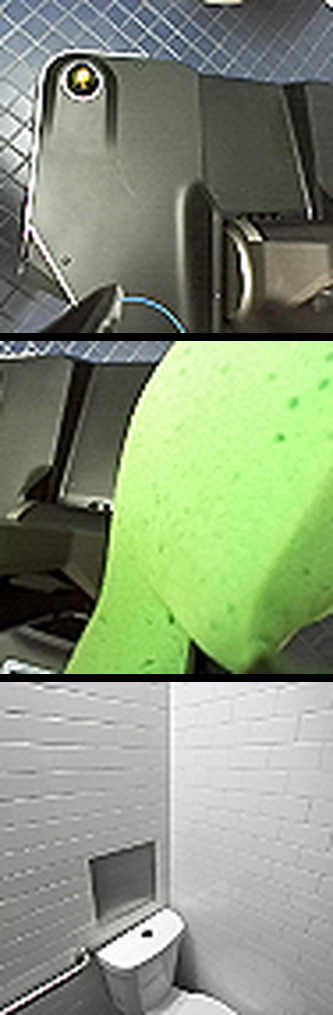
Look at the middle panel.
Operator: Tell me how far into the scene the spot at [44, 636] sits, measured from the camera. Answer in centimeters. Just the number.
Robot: 40.0
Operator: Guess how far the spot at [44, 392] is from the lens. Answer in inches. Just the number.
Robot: 19.2
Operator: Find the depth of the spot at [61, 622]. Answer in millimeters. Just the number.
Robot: 425
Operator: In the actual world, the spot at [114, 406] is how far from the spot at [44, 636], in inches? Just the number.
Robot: 13.8
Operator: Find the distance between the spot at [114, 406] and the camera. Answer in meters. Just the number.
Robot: 0.496
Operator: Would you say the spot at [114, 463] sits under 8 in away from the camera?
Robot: No.
